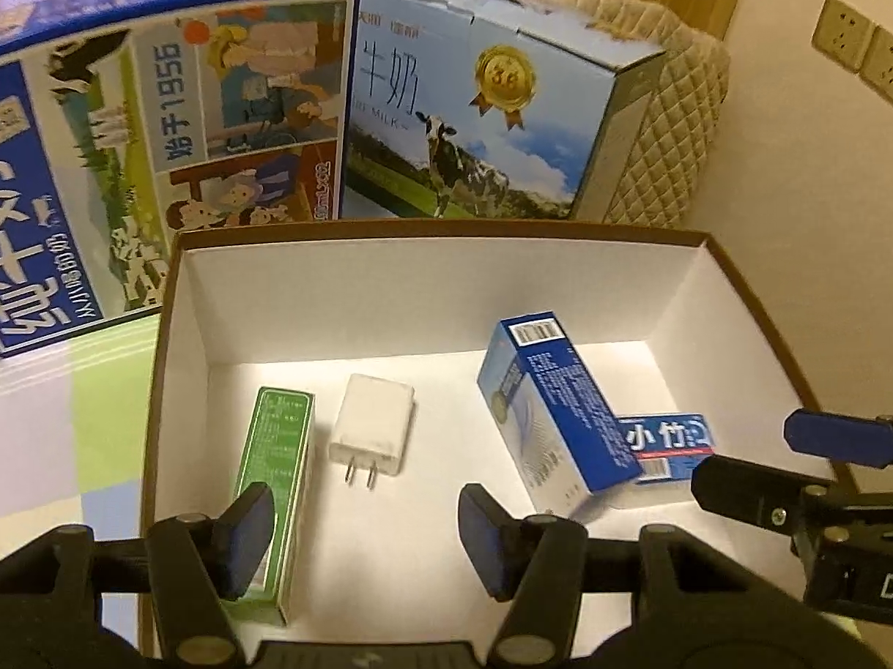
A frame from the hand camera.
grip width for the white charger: 4 cm.
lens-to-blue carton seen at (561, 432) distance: 27 cm.
